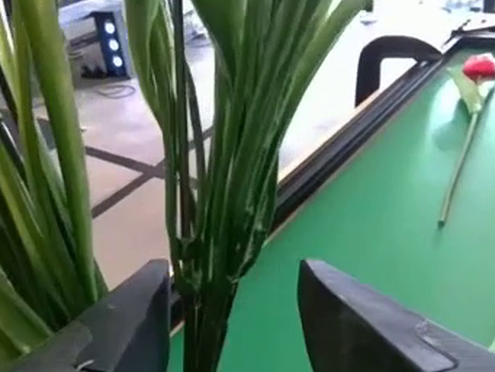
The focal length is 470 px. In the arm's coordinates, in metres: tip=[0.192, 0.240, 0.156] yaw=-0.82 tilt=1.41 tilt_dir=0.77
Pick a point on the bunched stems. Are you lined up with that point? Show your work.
Bunched stems: pixel (208, 255)
Where the gripper would land if lowered straight down: (234, 282)
Gap right in the picture: about -0.004 m
Gap up in the picture: about -0.004 m
Picture right, in the arm's axes = (cos(yaw), sin(yaw)) = (cos(-0.82), sin(-0.82)) = (0.682, -0.731)
Picture up, in the arm's axes = (-sin(yaw), cos(yaw)) = (0.731, 0.682)
Move = gap right * picture right + gap up * picture up = -0.004 * (0.682, -0.731) + (-0.004) * (0.731, 0.682) = (-0.006, 0.000) m
New position = tip + move = (0.192, 0.240) + (-0.006, 0.000) = (0.186, 0.240) m
Length of the move = sqrt((-0.006)^2 + 0.000^2) = 0.006 m
Lined up (within 0.02 m)? 0.006 < 0.02, so yes
